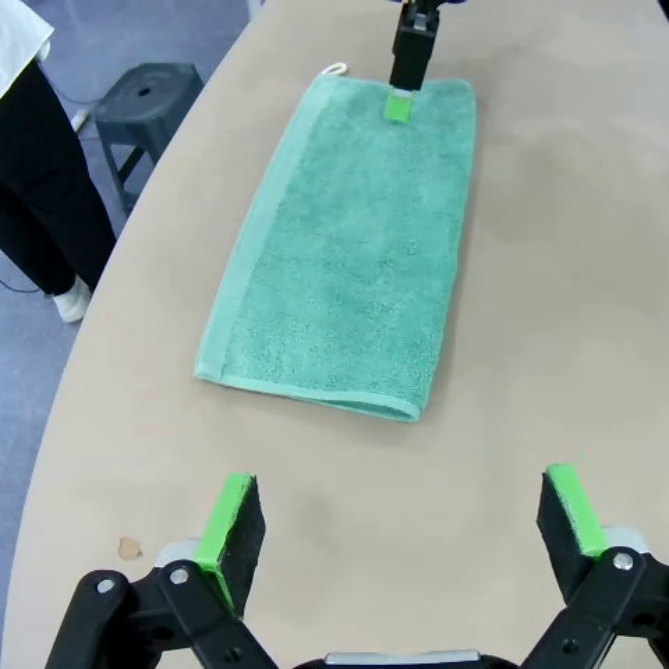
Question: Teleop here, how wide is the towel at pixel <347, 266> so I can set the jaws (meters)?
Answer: 0.179 meters

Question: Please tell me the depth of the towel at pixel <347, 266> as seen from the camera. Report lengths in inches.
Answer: 15.4 inches

